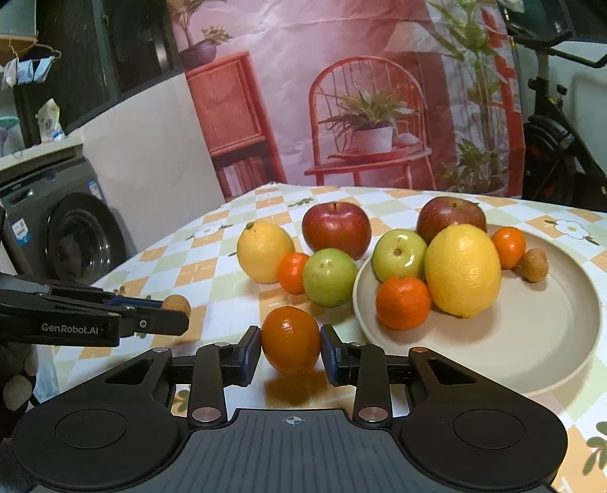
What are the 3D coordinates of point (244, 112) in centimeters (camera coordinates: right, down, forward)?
(-14.1, -46.5, 76.4)

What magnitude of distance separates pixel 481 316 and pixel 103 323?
9.48 inches

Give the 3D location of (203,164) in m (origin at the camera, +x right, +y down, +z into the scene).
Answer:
(-0.378, -0.434, 1.125)

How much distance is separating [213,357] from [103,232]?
1267mm

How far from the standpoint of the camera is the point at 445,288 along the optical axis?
155mm

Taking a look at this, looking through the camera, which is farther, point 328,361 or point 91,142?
point 91,142

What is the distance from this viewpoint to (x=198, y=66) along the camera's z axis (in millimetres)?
676

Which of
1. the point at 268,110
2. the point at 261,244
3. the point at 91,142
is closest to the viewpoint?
the point at 261,244

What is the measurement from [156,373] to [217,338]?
0.523 feet

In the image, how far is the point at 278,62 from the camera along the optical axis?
0.694 metres

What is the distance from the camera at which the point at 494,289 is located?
0.141m

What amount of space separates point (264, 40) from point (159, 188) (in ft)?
2.585

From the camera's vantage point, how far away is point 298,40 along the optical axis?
66.0 centimetres

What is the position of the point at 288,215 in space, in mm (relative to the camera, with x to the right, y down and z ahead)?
(-5, -80, 446)

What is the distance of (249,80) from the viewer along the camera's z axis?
0.715 m

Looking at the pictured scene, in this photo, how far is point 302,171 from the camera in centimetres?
87.2

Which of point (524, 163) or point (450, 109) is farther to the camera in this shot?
point (524, 163)

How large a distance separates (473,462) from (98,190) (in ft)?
4.755

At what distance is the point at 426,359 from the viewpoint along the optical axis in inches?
3.21

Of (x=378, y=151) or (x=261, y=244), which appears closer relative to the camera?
(x=261, y=244)

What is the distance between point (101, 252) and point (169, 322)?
3.818ft

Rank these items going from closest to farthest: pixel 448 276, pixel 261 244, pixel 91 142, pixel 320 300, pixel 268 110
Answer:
pixel 448 276 < pixel 320 300 < pixel 261 244 < pixel 268 110 < pixel 91 142

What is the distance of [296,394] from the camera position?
6.47 inches
